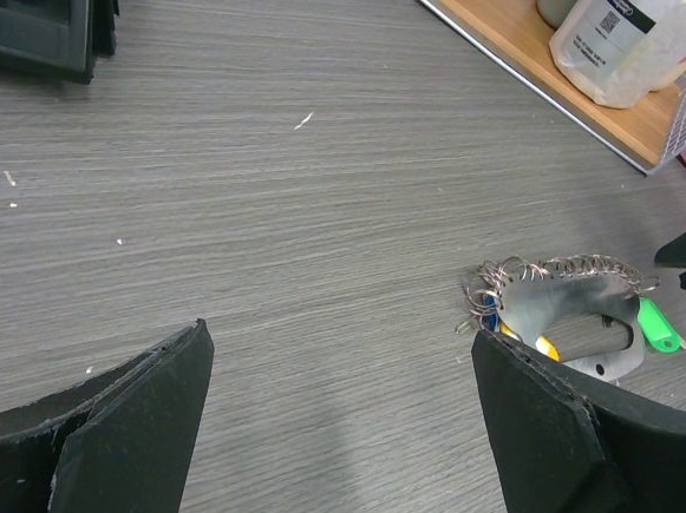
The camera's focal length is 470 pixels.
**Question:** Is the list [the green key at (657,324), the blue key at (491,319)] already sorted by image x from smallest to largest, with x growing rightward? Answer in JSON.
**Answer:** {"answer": "no"}

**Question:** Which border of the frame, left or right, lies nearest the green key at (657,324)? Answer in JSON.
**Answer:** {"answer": "right"}

